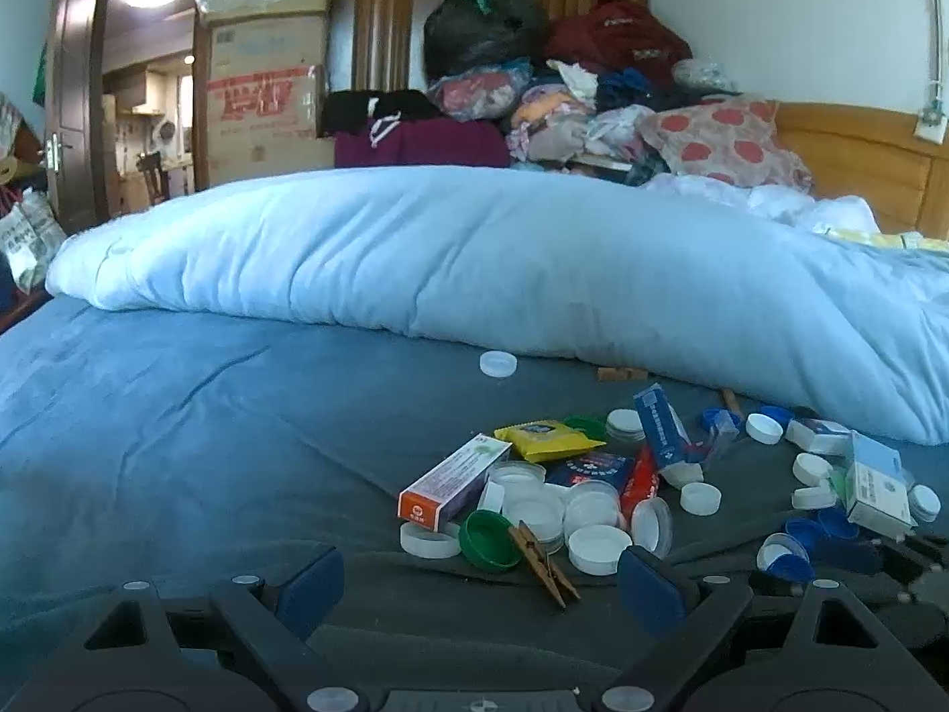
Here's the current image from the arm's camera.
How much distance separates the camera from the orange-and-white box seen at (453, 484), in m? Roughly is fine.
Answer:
It's roughly 0.33 m from the lens.
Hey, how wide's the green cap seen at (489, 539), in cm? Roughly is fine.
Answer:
Approximately 3 cm.
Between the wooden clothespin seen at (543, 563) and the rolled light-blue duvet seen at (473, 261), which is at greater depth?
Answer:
The rolled light-blue duvet is the more distant one.
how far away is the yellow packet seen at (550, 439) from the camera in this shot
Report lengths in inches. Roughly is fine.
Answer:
Its depth is about 15 in.
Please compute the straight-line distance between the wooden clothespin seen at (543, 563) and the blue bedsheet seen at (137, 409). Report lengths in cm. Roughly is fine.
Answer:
It comes to 43 cm.
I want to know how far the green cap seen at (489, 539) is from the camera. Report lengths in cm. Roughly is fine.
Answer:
Estimated at 30 cm.
